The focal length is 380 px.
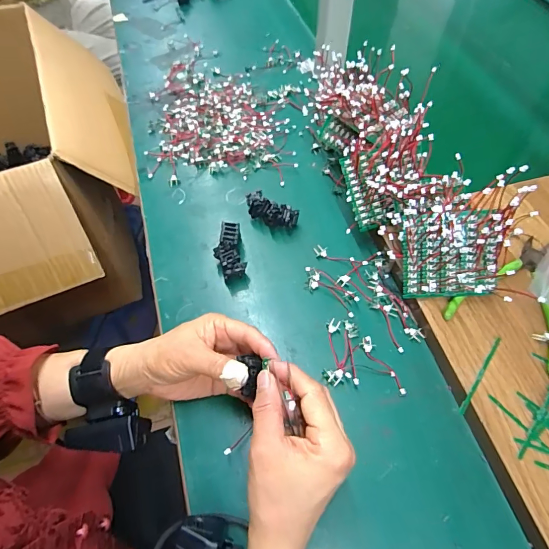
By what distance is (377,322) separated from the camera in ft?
1.291

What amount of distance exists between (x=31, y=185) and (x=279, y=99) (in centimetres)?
37.1

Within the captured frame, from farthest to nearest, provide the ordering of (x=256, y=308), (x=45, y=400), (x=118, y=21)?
(x=118, y=21), (x=256, y=308), (x=45, y=400)

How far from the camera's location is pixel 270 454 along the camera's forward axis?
247 mm

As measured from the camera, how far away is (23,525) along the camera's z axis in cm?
23.7

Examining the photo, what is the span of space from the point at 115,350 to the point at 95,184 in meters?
0.430

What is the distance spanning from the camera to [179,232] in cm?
47.0

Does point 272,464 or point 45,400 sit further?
point 45,400

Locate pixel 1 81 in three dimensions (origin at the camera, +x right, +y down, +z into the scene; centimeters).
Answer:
(-60.1, -42.6, 86.1)

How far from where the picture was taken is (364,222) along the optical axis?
419 millimetres

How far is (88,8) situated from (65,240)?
0.905 m

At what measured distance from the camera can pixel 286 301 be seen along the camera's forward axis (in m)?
0.414

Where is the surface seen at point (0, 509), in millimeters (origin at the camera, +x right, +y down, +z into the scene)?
(-164, 141, 235)

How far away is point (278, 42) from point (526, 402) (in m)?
0.659

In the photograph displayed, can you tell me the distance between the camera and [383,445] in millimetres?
338

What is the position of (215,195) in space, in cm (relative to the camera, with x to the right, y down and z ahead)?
(-7.6, -10.3, 50.0)

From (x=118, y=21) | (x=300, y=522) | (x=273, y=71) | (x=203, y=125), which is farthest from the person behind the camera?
(x=118, y=21)

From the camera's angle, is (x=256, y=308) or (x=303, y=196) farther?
(x=303, y=196)

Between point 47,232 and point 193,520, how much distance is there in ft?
1.419

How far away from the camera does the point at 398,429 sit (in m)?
0.343

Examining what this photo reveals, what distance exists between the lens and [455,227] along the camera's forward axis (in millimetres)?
352

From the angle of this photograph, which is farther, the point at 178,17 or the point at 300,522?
the point at 178,17

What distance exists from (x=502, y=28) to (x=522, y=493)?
94.2 cm
